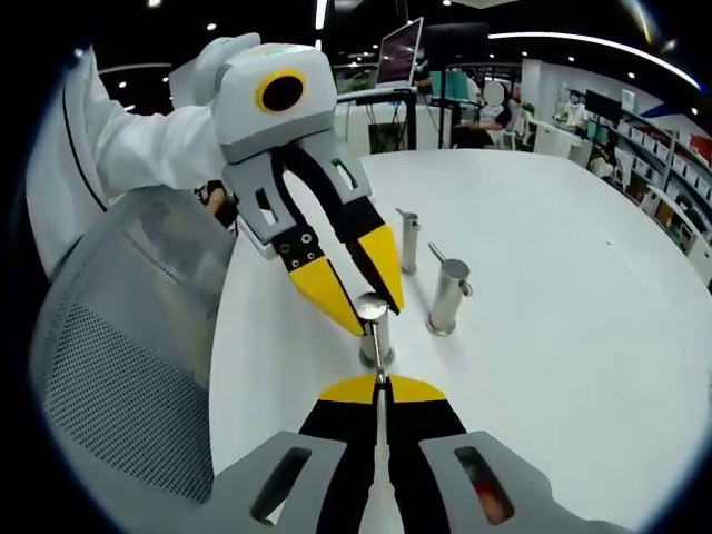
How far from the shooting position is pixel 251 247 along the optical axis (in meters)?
0.295

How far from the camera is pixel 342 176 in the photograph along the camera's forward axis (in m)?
0.138

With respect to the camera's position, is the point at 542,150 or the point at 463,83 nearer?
the point at 463,83

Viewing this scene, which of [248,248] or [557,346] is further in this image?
[248,248]

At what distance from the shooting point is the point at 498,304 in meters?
0.199

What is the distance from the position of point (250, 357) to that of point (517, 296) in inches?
10.11

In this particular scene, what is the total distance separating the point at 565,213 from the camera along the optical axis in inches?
12.77

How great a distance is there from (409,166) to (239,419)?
516 mm

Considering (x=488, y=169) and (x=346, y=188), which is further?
(x=488, y=169)

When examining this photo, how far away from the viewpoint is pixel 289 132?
120 mm

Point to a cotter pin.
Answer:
[377,350]

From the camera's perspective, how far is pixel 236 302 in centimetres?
22.6

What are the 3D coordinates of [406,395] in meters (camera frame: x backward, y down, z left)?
(-0.089, 0.051, -0.015)

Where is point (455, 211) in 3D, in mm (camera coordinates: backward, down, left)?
(-322, -89, -125)

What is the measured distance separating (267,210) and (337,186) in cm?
4.4

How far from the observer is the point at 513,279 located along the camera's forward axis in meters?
0.220

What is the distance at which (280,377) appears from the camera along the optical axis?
164 mm

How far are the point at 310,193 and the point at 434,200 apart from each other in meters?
0.217
